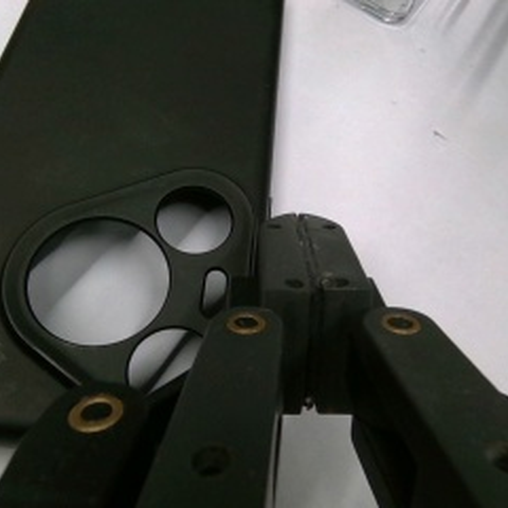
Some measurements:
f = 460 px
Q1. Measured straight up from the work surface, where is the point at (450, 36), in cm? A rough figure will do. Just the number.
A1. 0

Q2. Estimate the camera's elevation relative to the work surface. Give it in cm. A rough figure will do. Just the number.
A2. 11

